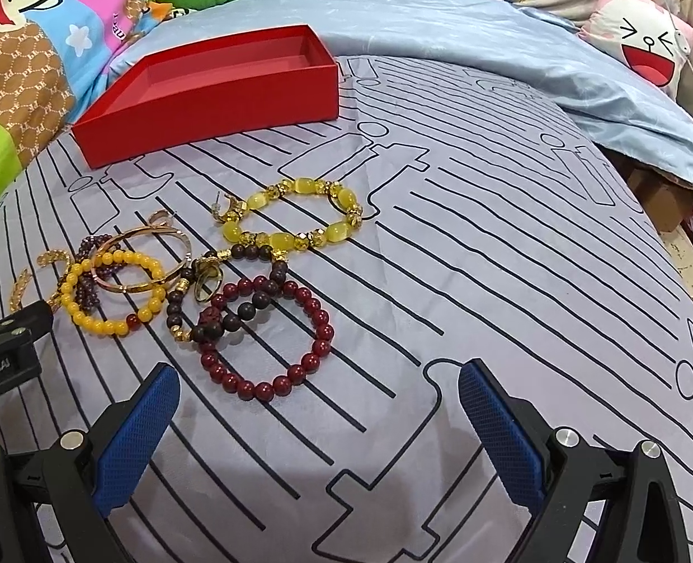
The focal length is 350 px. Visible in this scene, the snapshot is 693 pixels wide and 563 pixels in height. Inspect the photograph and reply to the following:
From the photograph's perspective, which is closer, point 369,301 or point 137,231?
point 369,301

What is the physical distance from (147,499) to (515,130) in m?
0.375

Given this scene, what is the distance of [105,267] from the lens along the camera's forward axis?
0.170 m

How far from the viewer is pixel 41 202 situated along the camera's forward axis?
0.729 feet

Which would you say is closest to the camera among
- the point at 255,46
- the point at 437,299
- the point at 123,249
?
the point at 437,299

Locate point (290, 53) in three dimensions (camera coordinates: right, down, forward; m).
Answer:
(-0.072, -0.317, 0.404)

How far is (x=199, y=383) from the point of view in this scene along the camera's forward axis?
0.451 feet

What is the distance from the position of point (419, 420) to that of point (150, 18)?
971 millimetres

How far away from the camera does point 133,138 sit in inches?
9.37

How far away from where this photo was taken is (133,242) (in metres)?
0.189

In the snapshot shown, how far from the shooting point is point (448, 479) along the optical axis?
112 millimetres

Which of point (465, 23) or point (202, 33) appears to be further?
point (465, 23)

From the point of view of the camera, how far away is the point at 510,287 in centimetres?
16.7

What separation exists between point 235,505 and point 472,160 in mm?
257

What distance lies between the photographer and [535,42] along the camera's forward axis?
1.606 feet

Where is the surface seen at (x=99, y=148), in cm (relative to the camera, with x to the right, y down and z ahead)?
(-21.7, -11.8, 23.3)

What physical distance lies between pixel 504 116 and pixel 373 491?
339 mm

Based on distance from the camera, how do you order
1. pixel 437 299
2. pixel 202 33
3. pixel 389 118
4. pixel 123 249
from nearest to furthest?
pixel 437 299
pixel 123 249
pixel 389 118
pixel 202 33

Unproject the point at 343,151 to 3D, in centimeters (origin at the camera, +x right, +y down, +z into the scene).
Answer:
(-0.2, -9.5, 24.2)

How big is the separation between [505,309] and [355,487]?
10.8 centimetres

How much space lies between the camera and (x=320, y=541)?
0.322ft

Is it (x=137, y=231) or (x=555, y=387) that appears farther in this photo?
(x=137, y=231)

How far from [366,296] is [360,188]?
0.082 m
